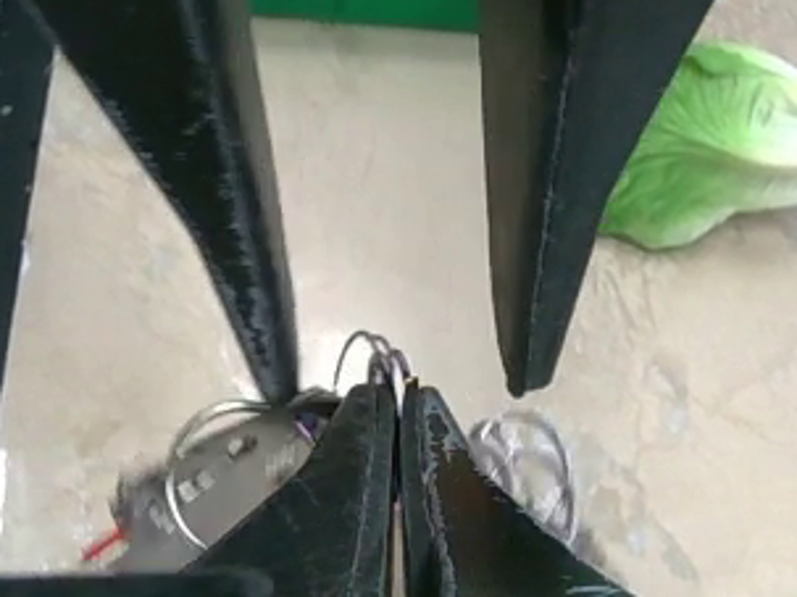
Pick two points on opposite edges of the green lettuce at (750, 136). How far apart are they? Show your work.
Actual size ≈ 11.4 cm
Edge pixels: (692, 241), (790, 66)
Apparent size = sqrt((790 - 692)^2 + (241 - 66)^2) = 201 px
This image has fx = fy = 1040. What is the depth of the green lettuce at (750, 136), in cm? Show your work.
Depth = focal length * actual size / apparent size = 1040 * 11.4 / 201 = 59.0 cm
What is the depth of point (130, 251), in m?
0.549
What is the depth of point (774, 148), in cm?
58.1
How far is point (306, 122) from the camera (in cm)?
61.8
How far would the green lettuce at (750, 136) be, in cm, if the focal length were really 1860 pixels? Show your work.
Depth = focal length * actual size / apparent size = 1860 * 11.4 / 201 = 105.5 cm
